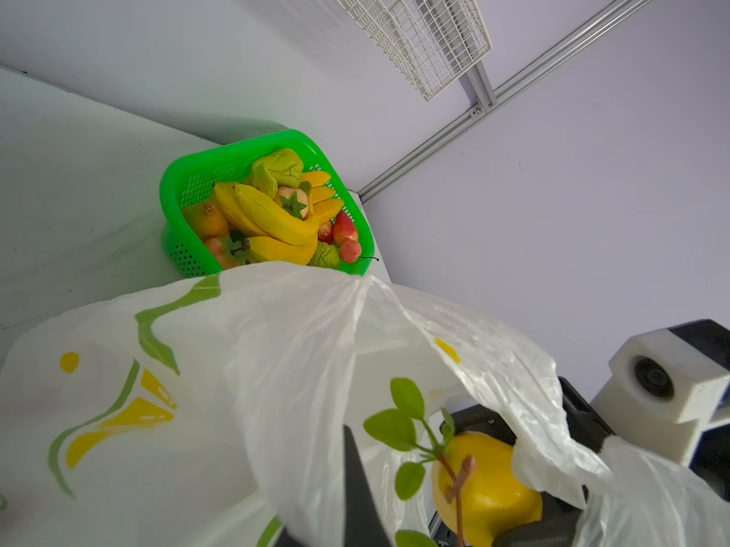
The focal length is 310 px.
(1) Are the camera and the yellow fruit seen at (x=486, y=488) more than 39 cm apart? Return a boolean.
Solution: False
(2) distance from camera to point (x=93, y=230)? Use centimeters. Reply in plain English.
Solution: In this image, the depth of point (x=93, y=230) is roughly 30.7 cm.
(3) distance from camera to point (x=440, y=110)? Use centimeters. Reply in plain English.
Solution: Measured from the camera, point (x=440, y=110) is 75.2 cm away.
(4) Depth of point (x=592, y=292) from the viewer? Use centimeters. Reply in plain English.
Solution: The distance between the lens and point (x=592, y=292) is 70.3 cm.
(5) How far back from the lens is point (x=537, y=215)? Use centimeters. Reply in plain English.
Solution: The camera is separated from point (x=537, y=215) by 74.7 cm.
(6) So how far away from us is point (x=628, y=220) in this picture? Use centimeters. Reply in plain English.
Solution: Relative to the camera, point (x=628, y=220) sits at a depth of 67.1 cm.
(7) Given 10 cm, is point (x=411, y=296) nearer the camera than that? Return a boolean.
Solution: False
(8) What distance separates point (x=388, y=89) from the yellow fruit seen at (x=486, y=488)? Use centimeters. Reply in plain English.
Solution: In the real scene, point (x=388, y=89) and the yellow fruit seen at (x=486, y=488) are separated by 62.6 cm, point to point.
